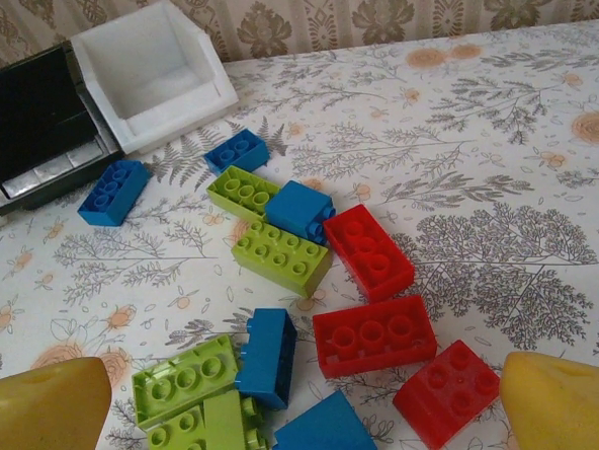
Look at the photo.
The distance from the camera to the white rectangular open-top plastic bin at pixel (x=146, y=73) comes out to 488 mm.
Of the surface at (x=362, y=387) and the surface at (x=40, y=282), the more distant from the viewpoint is the surface at (x=40, y=282).
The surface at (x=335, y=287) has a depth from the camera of 267 mm.
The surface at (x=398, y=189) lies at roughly 311 mm from the camera.
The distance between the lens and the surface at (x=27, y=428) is 68 mm.
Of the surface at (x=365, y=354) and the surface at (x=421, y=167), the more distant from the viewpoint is the surface at (x=421, y=167).
